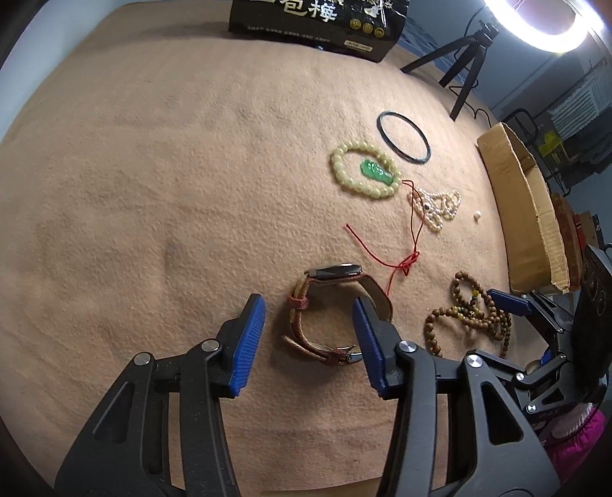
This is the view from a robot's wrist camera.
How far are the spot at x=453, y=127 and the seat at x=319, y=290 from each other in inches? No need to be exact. I'd need a view that shows the seat, and this one doesn't.
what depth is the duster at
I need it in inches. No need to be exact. I don't see any duster in this image.
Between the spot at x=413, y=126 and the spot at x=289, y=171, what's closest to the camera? The spot at x=289, y=171
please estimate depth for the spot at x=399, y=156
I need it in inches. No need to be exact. About 8 inches
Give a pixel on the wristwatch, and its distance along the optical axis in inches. x=337, y=306, 5 inches
